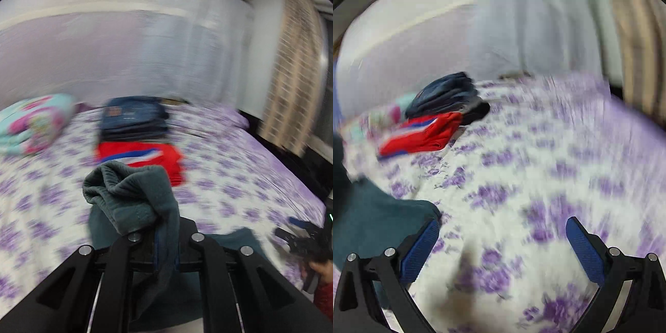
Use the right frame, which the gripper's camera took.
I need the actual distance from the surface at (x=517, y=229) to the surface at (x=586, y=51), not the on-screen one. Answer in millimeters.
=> 930 mm.
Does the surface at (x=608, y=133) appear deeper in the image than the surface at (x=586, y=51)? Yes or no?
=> No.
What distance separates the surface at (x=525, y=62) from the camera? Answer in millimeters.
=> 650 mm.
